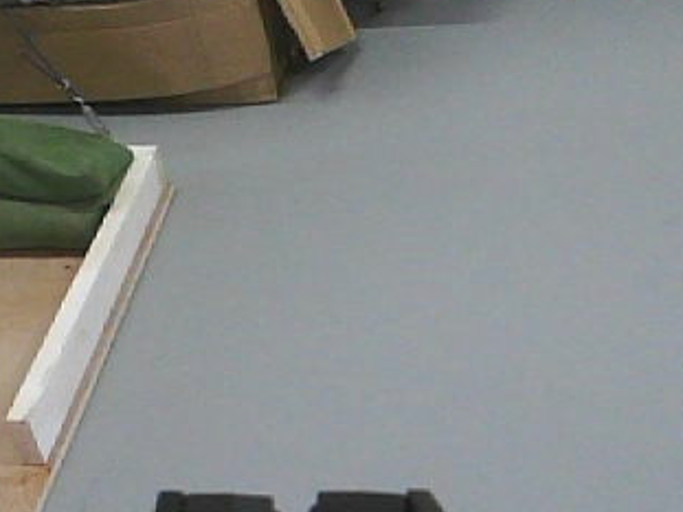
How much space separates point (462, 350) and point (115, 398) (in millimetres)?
481

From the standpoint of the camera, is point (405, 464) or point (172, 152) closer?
point (405, 464)

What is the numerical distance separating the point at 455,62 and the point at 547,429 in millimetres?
1041

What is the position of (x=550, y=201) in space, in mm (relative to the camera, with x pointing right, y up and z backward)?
(335, 89, -1771)

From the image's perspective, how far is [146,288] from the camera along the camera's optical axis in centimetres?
168.1

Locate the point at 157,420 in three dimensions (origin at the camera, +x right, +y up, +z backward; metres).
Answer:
(-0.246, -0.220, -1.432)

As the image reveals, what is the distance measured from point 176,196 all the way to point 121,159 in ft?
0.56

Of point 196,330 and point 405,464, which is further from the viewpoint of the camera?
point 196,330

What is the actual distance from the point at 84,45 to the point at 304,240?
2.094 ft

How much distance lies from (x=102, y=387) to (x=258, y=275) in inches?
12.38

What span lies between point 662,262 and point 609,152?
0.32m

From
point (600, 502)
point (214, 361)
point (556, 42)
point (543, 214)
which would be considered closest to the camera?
point (600, 502)

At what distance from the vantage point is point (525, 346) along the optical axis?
4.889 feet

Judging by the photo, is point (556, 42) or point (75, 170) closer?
point (75, 170)

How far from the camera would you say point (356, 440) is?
137.1cm

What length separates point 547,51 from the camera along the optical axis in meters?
2.20

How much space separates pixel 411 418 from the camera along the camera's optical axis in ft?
4.58

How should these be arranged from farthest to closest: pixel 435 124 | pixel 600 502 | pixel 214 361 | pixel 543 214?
pixel 435 124, pixel 543 214, pixel 214 361, pixel 600 502

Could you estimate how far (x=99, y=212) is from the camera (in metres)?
1.70

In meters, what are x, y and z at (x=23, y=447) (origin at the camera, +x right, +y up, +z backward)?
(-0.401, -0.241, -1.348)

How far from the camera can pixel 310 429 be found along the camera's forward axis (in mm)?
1392

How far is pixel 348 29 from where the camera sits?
2232mm

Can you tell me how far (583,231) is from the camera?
5.560 ft
